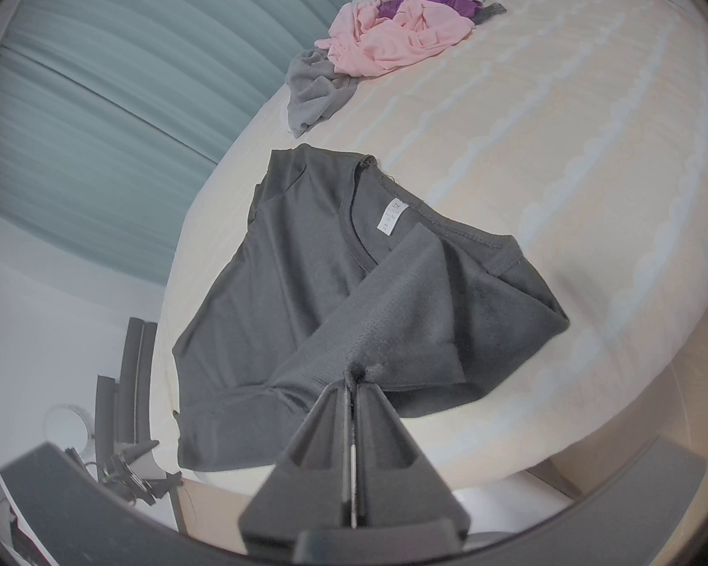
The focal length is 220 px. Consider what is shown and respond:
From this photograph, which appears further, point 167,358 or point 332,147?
point 167,358

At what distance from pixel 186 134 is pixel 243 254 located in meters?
1.496

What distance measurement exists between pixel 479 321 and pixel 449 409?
56mm

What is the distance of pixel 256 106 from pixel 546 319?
5.543 feet

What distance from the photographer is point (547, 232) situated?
110 millimetres

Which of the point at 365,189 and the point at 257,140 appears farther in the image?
the point at 257,140

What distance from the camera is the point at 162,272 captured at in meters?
1.872

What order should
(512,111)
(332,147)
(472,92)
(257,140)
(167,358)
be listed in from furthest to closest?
(257,140) > (167,358) > (332,147) > (472,92) > (512,111)

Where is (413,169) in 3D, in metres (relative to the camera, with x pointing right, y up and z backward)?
(0.057, 0.106, -0.188)

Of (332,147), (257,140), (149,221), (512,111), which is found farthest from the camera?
(149,221)

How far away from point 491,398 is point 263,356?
0.217 meters

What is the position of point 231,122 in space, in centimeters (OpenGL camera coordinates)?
(-80.2, 105.0, -110.7)

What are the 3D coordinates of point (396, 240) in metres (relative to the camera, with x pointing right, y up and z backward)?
(0.035, 0.034, -0.175)

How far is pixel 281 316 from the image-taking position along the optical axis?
0.230m

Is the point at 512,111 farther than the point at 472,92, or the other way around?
the point at 472,92

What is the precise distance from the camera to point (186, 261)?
677mm

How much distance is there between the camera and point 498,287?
11.5 cm

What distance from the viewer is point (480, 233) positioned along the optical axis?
0.447ft

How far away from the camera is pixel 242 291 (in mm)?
304

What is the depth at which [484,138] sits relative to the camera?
150 millimetres

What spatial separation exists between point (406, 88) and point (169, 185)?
1.860m

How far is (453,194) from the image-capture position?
0.517 ft

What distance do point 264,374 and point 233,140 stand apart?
1.631 metres
